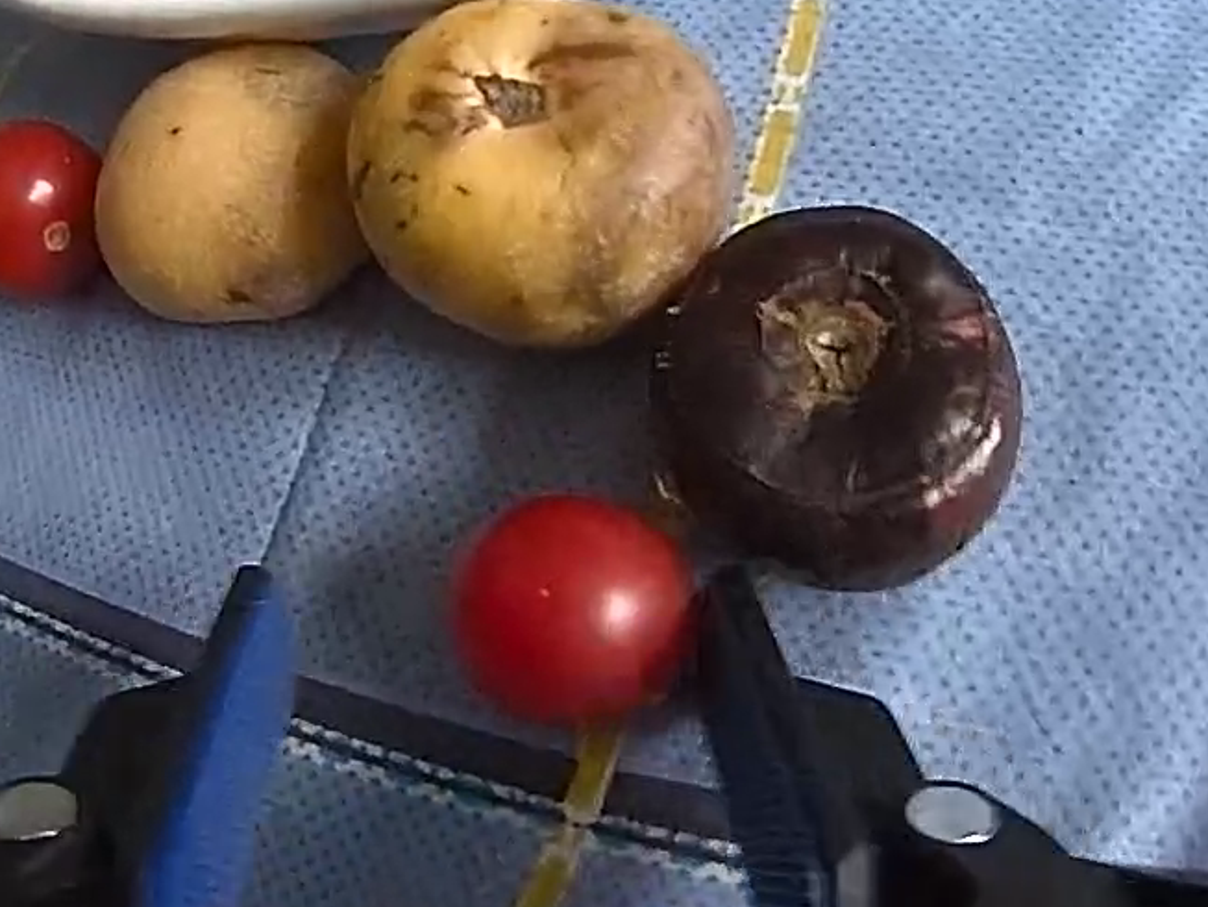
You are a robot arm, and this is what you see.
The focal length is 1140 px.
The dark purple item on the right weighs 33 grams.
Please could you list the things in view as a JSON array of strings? ["two round red tomatoes", "two round yellowish-brown vegetables", "dark purple round vegetable or fruit", "white object at the top edge", "blue patterned cloth", "black and blue gripper fingers"]
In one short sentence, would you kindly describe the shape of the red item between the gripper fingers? It is round, like a ball.
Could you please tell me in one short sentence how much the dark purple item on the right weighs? It weighs 33 grams.
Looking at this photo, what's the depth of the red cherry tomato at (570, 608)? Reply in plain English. The depth at the red cherry tomato at (570, 608) is 11.1 cm.
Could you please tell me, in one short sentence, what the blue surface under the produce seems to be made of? It seems to be made of fabric.
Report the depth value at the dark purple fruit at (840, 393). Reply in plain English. The dark purple fruit at (840, 393) has a depth from the camera of 11.4 cm.
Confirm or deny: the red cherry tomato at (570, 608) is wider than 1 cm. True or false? true
